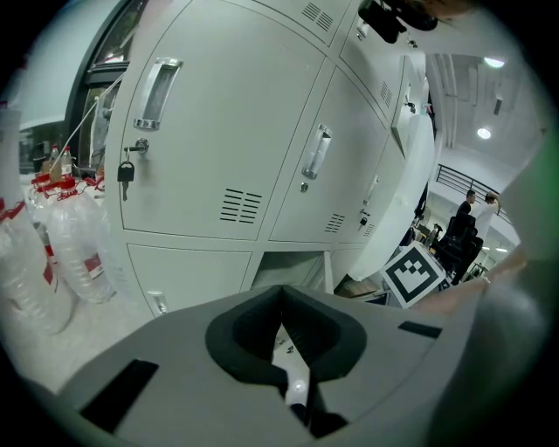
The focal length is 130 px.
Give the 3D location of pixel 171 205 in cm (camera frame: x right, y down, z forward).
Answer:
(-18.3, -2.8, 18.6)

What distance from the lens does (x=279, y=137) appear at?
219 mm

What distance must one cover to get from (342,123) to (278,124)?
177 millimetres

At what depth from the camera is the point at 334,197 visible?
35.4 cm

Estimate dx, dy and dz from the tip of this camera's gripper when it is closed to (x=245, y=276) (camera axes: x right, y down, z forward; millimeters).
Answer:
(-101, 96, 230)

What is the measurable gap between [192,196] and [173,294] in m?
0.274

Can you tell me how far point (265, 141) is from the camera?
213 mm

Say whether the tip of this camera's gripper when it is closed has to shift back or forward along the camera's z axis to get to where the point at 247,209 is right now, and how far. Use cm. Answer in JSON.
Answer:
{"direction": "forward", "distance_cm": 14.5}

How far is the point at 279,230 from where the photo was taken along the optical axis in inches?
12.47

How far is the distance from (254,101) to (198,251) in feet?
0.979

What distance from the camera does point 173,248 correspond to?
0.217 m

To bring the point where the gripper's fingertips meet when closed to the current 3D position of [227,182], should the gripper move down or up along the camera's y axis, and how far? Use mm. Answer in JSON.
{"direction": "up", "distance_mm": 123}

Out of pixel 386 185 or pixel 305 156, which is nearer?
pixel 305 156

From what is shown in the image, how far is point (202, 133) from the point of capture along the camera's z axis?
0.533ft

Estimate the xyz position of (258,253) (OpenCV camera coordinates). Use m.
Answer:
(-0.054, 0.079, 0.319)

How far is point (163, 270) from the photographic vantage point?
8.83 inches

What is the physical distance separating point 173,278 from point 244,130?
34.4 centimetres

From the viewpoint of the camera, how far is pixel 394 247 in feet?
2.782

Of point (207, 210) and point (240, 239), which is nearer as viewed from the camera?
point (207, 210)

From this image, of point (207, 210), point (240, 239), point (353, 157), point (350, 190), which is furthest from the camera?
point (350, 190)

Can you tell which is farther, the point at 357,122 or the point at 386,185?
the point at 386,185

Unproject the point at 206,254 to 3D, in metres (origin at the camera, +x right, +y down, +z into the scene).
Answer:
(-0.156, 0.070, 0.257)

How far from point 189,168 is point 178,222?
97 millimetres

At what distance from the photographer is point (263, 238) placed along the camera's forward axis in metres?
0.306

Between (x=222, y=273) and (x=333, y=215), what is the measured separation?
1.154 ft

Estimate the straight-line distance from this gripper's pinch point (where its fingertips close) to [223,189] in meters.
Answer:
0.188

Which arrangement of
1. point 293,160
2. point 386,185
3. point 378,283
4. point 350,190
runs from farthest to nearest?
point 378,283 → point 386,185 → point 350,190 → point 293,160
